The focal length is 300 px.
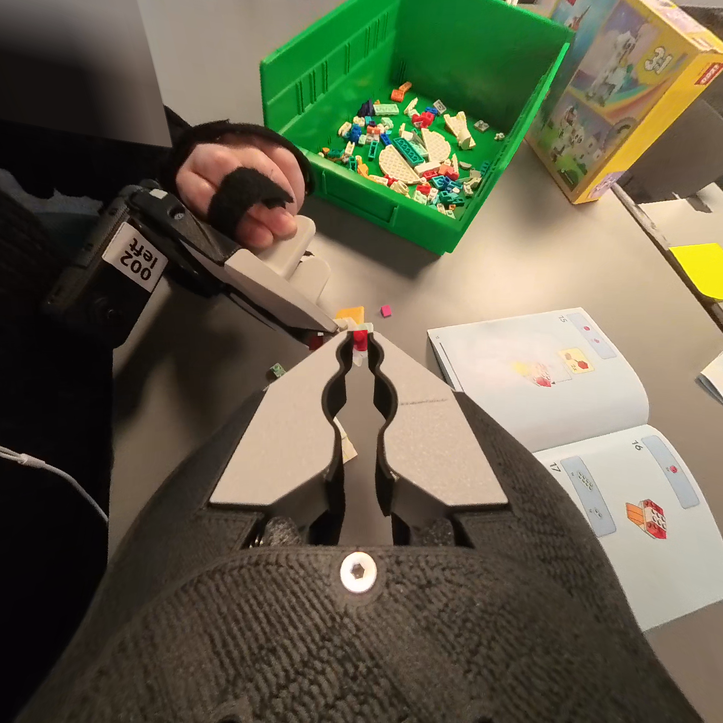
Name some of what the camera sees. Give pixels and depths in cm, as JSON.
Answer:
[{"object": "green bin", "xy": [391, 219], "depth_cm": 28.5}, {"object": "yellow lego box", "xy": [626, 90], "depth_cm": 29.8}, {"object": "yellow note", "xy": [700, 270], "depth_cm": 35.5}, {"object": "open instruction booklet", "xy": [548, 399], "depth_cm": 25.3}, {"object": "pink stud", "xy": [385, 311], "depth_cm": 28.1}]

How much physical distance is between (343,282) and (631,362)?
0.953ft

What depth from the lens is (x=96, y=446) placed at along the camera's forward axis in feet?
0.672

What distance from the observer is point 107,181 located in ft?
0.831

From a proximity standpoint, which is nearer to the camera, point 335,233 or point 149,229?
point 149,229

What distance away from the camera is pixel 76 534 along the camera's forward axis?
0.179m

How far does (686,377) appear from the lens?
0.295m

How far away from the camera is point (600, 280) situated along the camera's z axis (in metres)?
0.332

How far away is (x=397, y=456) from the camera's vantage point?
7.5 centimetres

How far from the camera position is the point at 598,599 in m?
0.050

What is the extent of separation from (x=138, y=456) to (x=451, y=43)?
559mm

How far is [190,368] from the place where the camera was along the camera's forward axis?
0.244 m

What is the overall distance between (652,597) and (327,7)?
842 mm

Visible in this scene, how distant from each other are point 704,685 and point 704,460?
15.9cm

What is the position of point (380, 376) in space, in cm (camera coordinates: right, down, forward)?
(0.6, 0.5, 10.4)

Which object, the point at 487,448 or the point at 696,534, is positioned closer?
the point at 487,448

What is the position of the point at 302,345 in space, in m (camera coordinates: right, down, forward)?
(-0.051, -0.014, 0.263)

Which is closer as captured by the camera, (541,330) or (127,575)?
(127,575)
